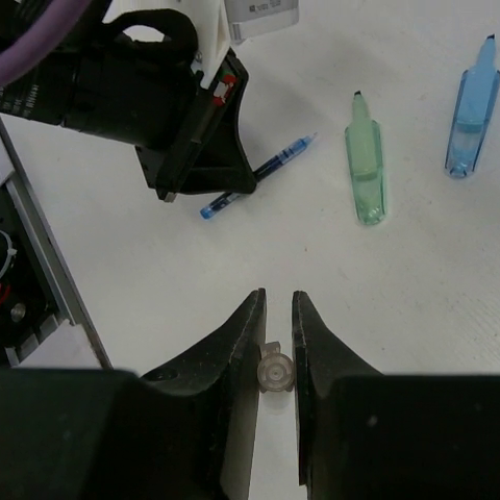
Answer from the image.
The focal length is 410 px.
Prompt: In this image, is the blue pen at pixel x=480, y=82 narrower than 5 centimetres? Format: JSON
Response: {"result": true}

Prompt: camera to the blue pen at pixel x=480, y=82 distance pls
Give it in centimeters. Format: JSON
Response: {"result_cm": 29.4}

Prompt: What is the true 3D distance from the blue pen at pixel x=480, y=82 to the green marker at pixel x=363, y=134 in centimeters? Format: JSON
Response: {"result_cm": 9.1}

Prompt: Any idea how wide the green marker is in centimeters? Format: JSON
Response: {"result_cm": 2.7}

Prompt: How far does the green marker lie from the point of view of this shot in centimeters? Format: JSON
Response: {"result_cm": 32.3}

